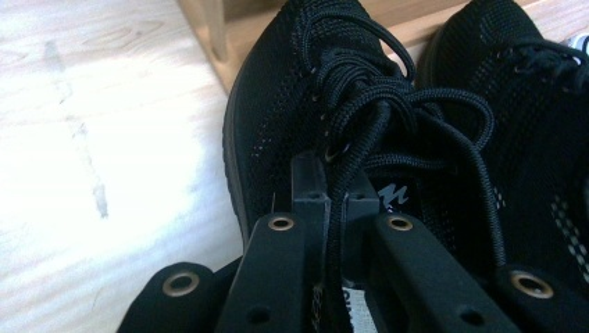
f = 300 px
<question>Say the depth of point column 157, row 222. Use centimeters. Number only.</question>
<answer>18.6</answer>
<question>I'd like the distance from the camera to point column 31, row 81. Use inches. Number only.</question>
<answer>8.4</answer>
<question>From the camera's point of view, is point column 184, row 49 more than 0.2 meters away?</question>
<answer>Yes</answer>
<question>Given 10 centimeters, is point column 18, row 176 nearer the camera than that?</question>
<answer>No</answer>
